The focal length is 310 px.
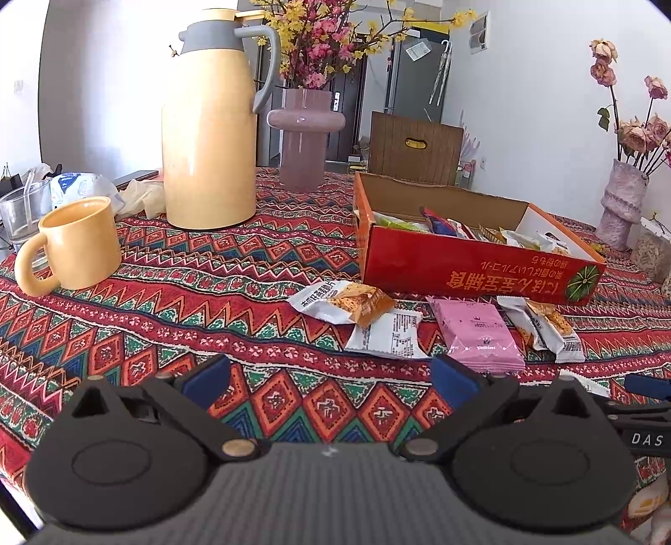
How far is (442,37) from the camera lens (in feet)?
7.574

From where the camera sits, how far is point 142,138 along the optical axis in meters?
2.411

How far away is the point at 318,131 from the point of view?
53.2cm

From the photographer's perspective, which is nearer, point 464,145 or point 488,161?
point 488,161

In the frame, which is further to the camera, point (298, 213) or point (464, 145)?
point (464, 145)

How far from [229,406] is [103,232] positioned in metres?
0.236

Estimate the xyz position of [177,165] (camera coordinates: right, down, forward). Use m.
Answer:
(-0.202, -0.149, 0.356)

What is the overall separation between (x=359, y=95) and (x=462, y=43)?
241.0 cm

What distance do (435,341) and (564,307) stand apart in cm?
21.9

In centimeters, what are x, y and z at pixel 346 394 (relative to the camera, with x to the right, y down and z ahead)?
(1.0, 7.7, 20.0)

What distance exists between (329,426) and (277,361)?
65mm

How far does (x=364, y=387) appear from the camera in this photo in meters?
0.208

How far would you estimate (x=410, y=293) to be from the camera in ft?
1.031

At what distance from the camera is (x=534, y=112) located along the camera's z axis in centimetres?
117.6

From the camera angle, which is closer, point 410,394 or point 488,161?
point 410,394

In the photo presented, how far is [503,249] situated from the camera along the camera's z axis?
0.916 ft

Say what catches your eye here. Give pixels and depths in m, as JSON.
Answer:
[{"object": "tall yellow thermos", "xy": [210, 122], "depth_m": 0.333}, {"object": "white packet", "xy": [388, 336], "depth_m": 0.240}, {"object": "pink vase", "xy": [304, 138], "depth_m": 0.540}, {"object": "pink packet", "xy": [478, 338], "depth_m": 0.234}, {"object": "red cardboard box", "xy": [474, 271], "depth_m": 0.295}, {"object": "yellow mug", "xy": [74, 245], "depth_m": 0.237}]

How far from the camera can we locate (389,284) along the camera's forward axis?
307 mm
